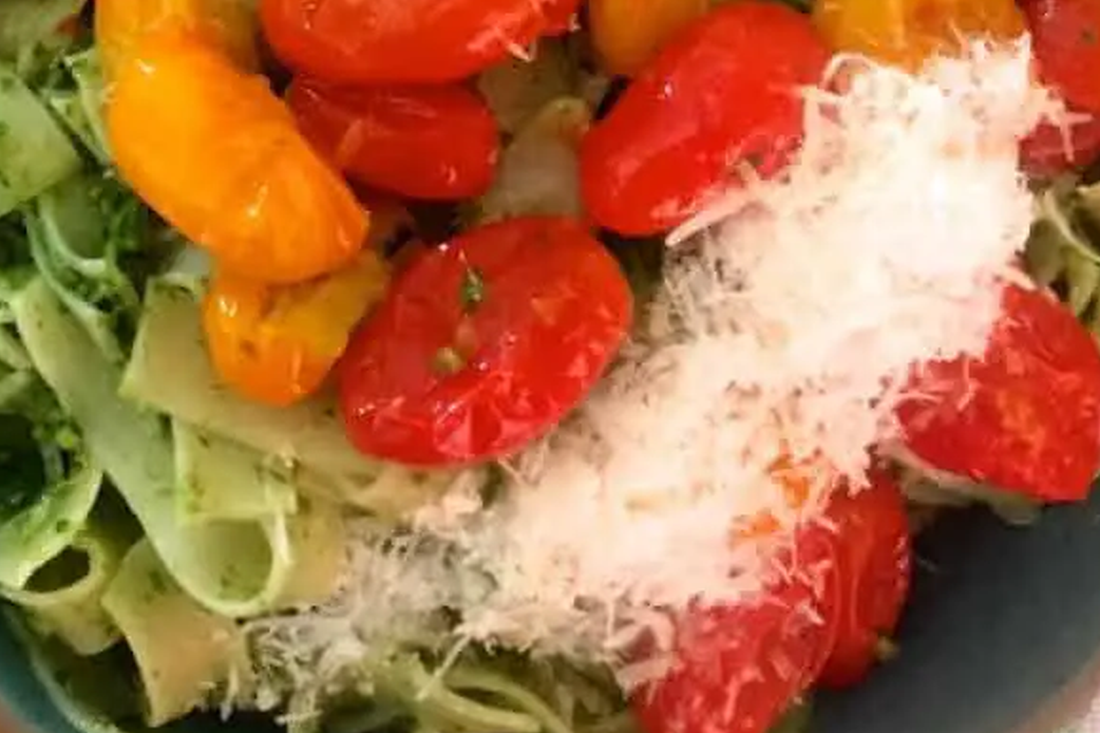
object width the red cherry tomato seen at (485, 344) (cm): 2.9
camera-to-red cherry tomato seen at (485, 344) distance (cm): 45.6
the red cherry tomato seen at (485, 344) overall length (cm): 4.2
